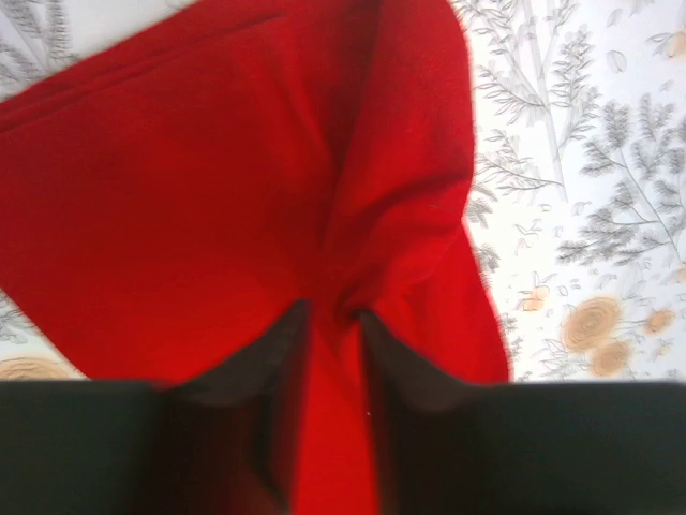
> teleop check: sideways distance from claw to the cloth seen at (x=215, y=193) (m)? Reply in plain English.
Laterally, the cloth seen at (x=215, y=193) lies away from the gripper tips by 0.05 m to the left.
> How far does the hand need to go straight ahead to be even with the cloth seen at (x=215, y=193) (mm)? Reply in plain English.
Projected onto the approach axis, the distance from the fingertips to the cloth seen at (x=215, y=193) comes to 45 mm.
